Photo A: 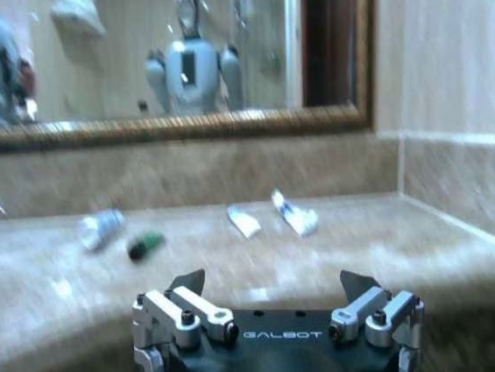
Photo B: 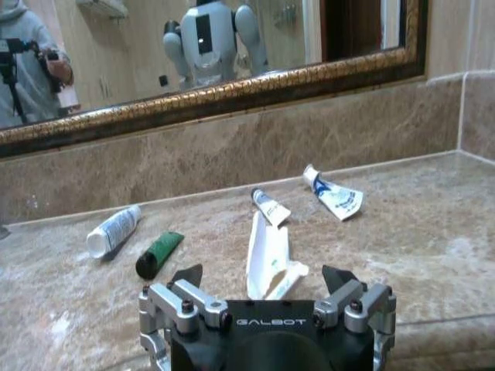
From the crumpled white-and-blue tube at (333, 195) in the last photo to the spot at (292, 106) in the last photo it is 18.4 cm.
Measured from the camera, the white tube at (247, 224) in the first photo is 57.6 cm away.
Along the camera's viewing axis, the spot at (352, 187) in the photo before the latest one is 74.3 cm out.
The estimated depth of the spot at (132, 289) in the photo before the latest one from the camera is 40.3 cm.
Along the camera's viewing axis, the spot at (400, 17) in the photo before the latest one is 71.1 cm out.
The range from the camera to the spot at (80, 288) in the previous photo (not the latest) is 41.4 cm.
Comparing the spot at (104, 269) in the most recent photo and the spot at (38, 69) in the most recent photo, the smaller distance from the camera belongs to the spot at (104, 269) in the most recent photo.
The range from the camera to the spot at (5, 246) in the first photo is 59.2 cm.
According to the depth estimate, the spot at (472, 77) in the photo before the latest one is 50.9 cm from the camera.
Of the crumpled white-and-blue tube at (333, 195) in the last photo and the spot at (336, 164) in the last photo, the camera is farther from the spot at (336, 164) in the last photo.
